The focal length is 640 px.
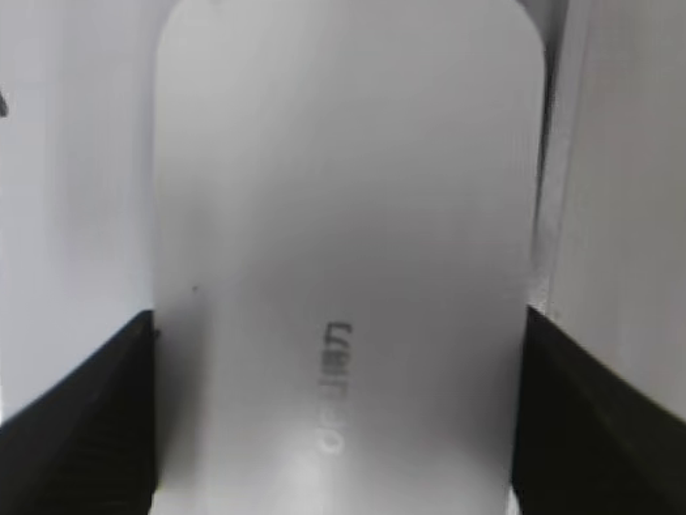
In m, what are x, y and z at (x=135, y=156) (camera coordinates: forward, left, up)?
(0.146, 0.048, 0.023)

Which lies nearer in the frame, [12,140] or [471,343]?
[471,343]

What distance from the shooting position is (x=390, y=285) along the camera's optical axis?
0.334ft

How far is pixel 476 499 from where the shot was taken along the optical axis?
0.358 feet

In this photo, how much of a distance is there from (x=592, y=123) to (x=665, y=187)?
2.2 cm

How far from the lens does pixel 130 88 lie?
0.142m

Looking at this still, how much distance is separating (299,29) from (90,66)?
0.222 ft

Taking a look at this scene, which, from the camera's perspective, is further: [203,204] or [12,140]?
[12,140]

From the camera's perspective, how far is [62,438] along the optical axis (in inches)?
3.08

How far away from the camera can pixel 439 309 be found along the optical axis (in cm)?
10.2

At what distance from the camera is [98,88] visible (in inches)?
5.60

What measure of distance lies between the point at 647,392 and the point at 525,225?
8.2 centimetres

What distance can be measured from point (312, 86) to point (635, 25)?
0.262 feet

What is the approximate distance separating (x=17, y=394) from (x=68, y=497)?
0.106 metres

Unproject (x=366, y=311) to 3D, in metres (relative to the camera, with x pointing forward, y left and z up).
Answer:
(0.103, -0.004, -0.009)

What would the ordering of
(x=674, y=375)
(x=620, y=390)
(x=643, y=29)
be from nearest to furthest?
1. (x=620, y=390)
2. (x=643, y=29)
3. (x=674, y=375)

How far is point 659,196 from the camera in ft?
0.475

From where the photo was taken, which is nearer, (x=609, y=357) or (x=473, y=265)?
(x=473, y=265)

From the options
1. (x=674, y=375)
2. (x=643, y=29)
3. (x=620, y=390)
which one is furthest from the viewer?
(x=674, y=375)

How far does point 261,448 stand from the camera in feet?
0.354

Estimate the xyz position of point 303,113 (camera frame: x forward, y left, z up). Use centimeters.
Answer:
(9.8, 0.6, 2.2)

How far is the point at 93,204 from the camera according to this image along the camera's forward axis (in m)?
0.150
